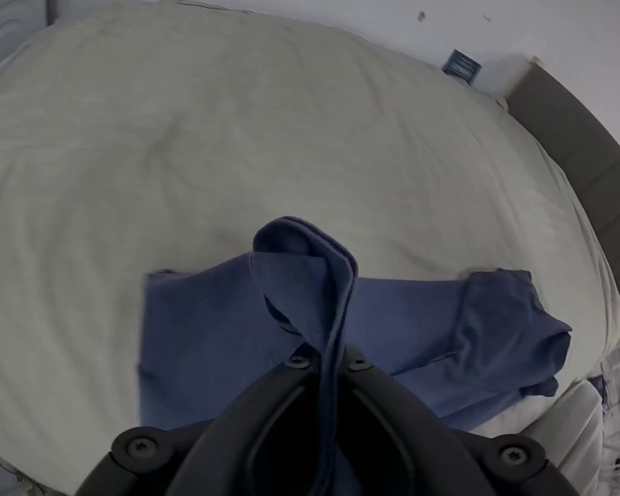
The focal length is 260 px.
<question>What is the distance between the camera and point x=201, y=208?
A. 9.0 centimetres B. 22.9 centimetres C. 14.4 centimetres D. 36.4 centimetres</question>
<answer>B.</answer>
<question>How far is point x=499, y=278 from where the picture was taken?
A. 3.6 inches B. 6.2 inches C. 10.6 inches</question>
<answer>C.</answer>
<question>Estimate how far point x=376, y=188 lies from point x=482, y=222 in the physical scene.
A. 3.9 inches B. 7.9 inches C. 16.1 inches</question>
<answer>B.</answer>
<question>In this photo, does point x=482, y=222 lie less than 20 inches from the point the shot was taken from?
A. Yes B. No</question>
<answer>A.</answer>
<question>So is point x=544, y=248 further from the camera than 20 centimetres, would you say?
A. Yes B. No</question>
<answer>A.</answer>
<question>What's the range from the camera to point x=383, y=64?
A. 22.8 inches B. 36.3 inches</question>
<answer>A.</answer>
